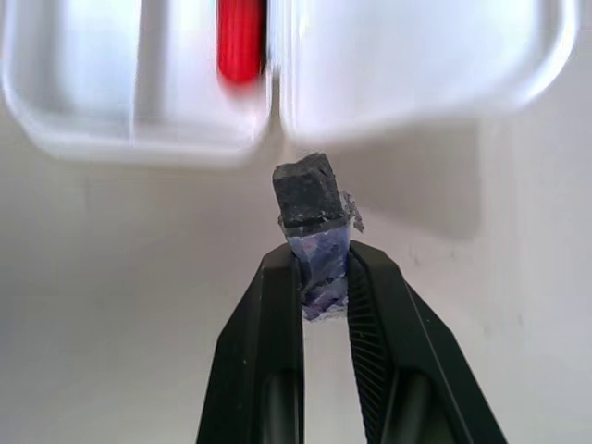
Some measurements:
- I want to know how far the surface at (223, 50) is from the camera. Tell me briefly.
- It's 0.148 m away.
- Of the surface at (338, 235) and the surface at (101, 83), which is a longer way from the camera? Tell me briefly.
- That's the surface at (101, 83).
- How far is the surface at (129, 104) from the surface at (304, 69)? Tell me briefly.
- I'd say 0.074 m.
- depth check: the surface at (369, 407) vs the surface at (73, 94), which is farther
Tell me briefly.
- The surface at (73, 94).
- Depth of the surface at (304, 69) from the viewer? Tell me briefly.
- It's 0.155 m away.
- Report the point-to-point distance between the surface at (369, 407) and the surface at (101, 83). Tell me briefly.
- I get 0.150 m.
